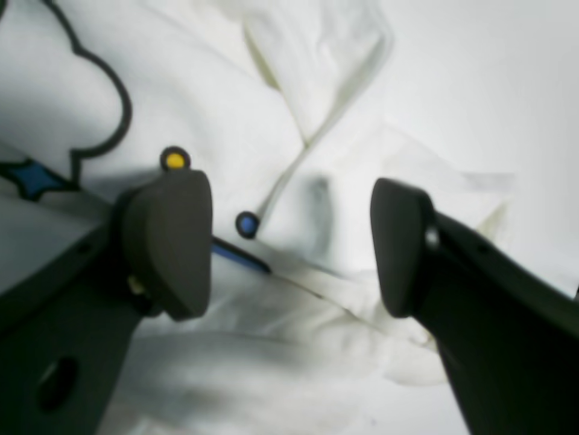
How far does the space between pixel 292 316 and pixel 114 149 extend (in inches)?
3.82

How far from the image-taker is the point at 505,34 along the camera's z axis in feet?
0.574

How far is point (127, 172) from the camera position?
0.113 metres

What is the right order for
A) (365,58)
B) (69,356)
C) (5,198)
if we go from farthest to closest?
1. (365,58)
2. (5,198)
3. (69,356)

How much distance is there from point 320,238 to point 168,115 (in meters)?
0.076

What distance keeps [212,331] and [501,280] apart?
10.8 cm

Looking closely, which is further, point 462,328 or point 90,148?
point 90,148

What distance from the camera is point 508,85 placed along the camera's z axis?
0.183 meters

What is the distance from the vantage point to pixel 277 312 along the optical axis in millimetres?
144

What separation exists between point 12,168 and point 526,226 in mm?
265

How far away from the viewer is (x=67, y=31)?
97mm

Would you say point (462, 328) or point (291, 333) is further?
point (291, 333)

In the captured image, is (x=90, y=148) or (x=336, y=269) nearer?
(x=90, y=148)

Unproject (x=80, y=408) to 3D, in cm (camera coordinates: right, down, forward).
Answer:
(-4.3, 3.9, 6.7)

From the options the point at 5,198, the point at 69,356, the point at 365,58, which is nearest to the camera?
the point at 69,356

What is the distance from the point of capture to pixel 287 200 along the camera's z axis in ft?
0.438

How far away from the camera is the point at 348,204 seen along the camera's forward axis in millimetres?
145

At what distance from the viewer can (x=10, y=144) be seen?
0.100m

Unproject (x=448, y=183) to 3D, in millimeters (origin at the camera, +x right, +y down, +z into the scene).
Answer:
(84, -18, 176)

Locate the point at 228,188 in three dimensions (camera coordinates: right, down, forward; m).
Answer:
(-0.023, -0.011, 0.126)

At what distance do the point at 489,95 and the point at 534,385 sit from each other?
16.9cm

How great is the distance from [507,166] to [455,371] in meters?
0.164

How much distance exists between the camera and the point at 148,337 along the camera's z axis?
12.3 centimetres
